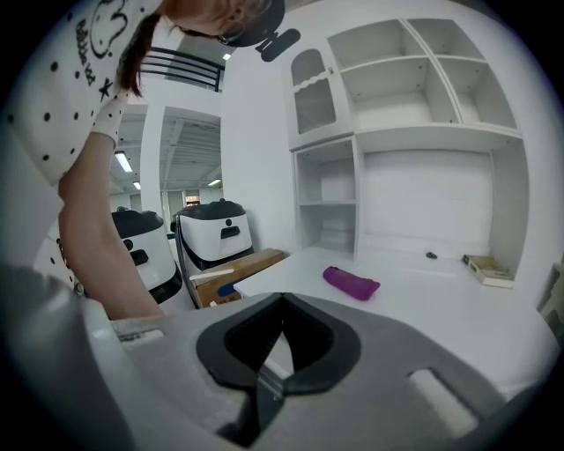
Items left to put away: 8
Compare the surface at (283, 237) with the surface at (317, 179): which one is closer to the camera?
surface at (317, 179)
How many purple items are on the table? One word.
One
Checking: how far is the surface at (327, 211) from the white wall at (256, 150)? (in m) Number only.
0.845
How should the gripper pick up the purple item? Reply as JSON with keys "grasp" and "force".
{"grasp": "across its narrow side, near the middle", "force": "gentle"}
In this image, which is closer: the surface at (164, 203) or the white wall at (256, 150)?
white wall at (256, 150)
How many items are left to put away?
8 items
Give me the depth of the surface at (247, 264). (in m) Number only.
0.761
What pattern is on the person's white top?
Black polka dots
